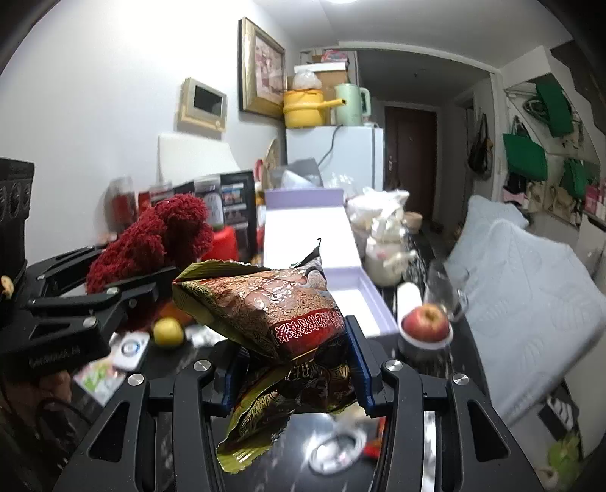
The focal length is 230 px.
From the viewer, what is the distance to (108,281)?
0.101m

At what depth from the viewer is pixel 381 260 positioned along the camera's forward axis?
496 mm

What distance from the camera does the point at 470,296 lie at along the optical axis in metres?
0.504

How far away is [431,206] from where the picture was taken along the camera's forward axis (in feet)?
11.215

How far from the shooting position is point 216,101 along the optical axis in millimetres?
636

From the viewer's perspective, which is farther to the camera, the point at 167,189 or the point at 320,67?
the point at 320,67

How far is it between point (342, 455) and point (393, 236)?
427 millimetres

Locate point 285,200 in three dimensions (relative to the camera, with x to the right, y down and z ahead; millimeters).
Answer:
(-37, -160, 633)

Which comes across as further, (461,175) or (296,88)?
(461,175)

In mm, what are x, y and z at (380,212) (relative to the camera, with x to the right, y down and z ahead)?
(220, -123, 592)

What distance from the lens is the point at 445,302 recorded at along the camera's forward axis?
374 mm

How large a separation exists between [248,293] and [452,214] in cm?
360.9

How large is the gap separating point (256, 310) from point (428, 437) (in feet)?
0.862

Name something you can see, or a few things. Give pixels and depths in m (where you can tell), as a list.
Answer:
- yellow fruit (167,331): 0.349 m
- red apple (426,324): 0.298 m
- white fridge (335,159): 1.094 m
- open lilac-and-white box (311,242)
- glass (447,288)

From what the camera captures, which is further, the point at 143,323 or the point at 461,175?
the point at 461,175

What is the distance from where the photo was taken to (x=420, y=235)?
33.79 inches

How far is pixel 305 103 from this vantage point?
0.967m

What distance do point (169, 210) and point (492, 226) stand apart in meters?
0.675
